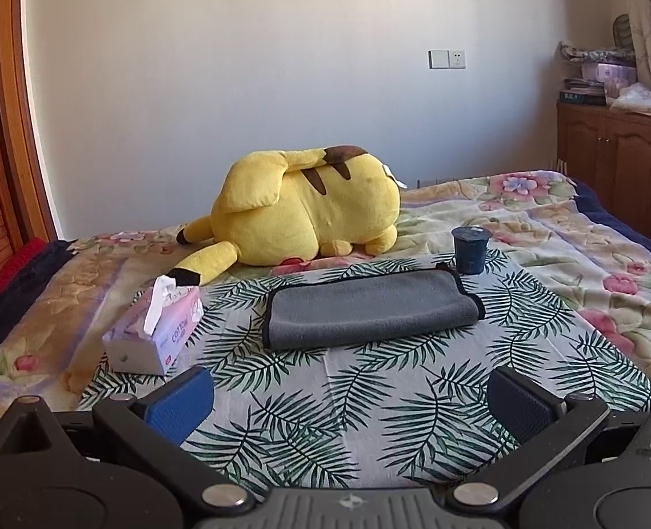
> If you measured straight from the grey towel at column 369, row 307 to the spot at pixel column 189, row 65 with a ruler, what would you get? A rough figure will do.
~1468 mm.
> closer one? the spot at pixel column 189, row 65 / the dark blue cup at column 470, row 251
The dark blue cup at column 470, row 251.
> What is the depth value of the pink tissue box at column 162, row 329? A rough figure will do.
~496 mm.
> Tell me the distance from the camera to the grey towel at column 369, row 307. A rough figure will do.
~580 mm.
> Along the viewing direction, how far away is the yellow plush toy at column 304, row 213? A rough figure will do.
~807 mm.
